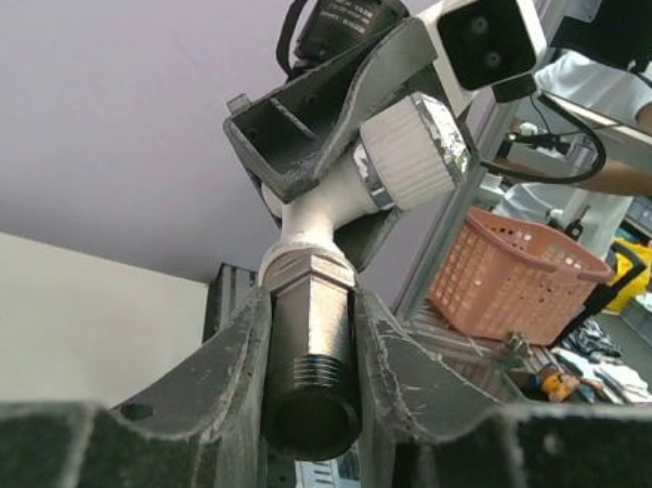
point (385, 316)/point (486, 404) closer to camera: point (486, 404)
point (177, 393) distance from viewpoint: 8.3 cm
nearer item, point (317, 341) vs point (205, 33): point (317, 341)
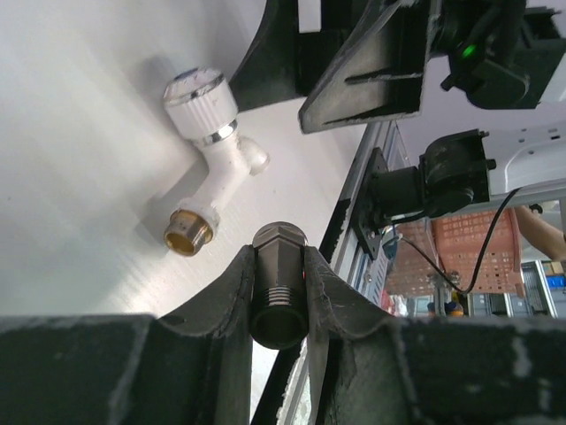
point (435, 157)/point (330, 100) closer to camera: point (330, 100)
point (550, 274) distance from viewpoint: 404.9 cm
nearer item, point (438, 26) vs point (387, 303): point (438, 26)
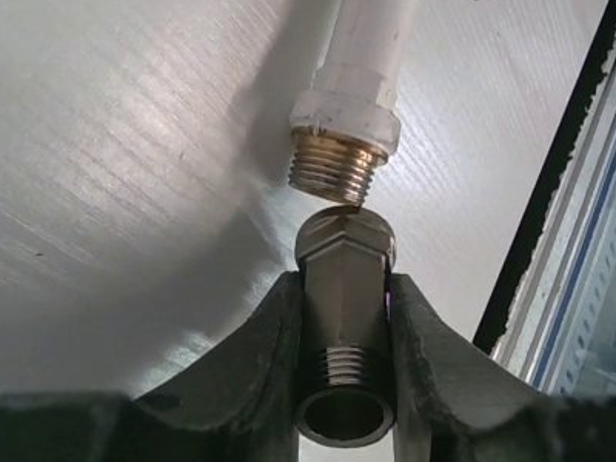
point (225, 261)/point (6, 56) closer to camera: point (6, 56)
point (48, 261) distance from viewpoint: 11.5 cm
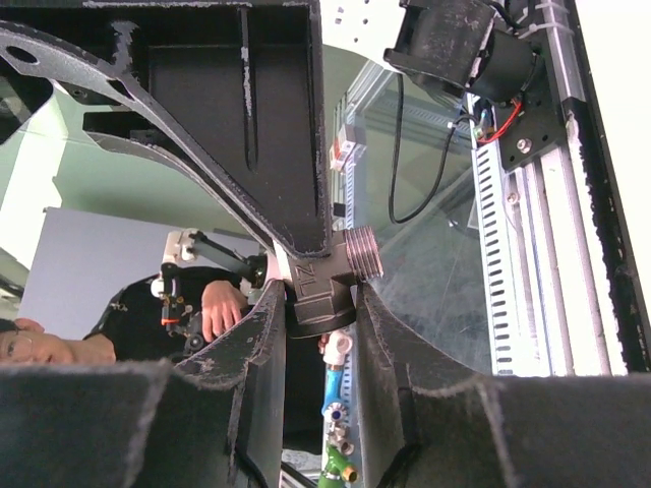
point (293, 132)/point (87, 284) closer to camera: point (293, 132)
point (542, 133) distance from viewpoint: 37.3 cm
